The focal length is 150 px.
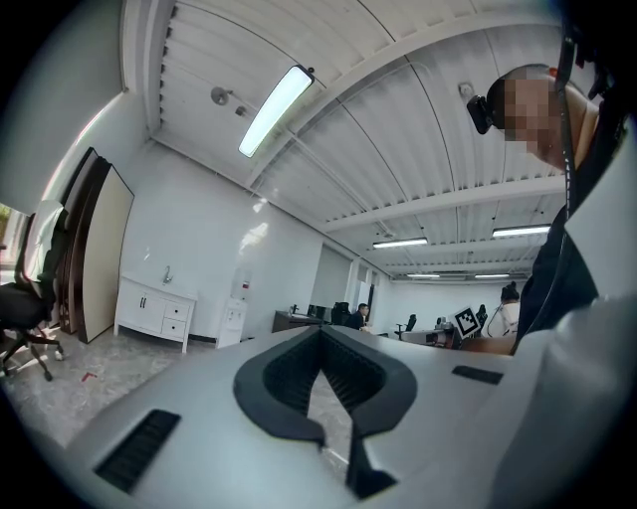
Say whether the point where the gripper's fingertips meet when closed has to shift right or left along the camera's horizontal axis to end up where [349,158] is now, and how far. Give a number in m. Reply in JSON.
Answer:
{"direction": "right", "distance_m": 0.408}

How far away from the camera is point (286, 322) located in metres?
2.41

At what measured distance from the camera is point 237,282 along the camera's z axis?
2087 millimetres

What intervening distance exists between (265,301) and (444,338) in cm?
288.0

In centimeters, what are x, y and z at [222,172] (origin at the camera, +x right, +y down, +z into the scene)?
(-167.1, -145.3, 214.6)

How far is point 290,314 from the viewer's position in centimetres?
262.9

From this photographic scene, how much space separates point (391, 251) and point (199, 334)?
487.7cm

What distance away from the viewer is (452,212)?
2085mm

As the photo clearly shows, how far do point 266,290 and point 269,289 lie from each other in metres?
0.07

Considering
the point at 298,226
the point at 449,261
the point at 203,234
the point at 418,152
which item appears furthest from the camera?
the point at 449,261

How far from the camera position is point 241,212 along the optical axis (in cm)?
252.8

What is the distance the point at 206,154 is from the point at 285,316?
3.13 metres

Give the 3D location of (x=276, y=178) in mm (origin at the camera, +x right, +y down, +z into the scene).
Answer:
(-746, -1368, 2419)

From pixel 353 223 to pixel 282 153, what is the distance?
1.88 m

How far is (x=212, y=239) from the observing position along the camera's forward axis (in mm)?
2176

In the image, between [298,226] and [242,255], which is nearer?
[242,255]

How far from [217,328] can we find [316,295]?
7.691ft

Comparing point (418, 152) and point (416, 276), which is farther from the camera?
point (416, 276)

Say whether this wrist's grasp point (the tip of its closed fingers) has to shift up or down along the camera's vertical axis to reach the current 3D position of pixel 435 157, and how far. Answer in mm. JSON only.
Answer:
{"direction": "up", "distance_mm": 1249}

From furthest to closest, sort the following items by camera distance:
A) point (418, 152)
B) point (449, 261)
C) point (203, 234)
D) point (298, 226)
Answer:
1. point (449, 261)
2. point (298, 226)
3. point (203, 234)
4. point (418, 152)

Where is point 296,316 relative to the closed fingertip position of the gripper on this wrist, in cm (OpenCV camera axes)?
(-41.9, 107.5, 251.3)

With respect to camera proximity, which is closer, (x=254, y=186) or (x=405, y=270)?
(x=254, y=186)

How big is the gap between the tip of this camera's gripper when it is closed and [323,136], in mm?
2041

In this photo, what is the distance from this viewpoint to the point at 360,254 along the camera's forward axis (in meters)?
4.70

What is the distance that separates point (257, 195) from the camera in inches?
108.38

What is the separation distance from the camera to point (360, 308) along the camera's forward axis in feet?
9.20

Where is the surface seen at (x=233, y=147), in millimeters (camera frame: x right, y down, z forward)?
(-1299, -1657, 1810)
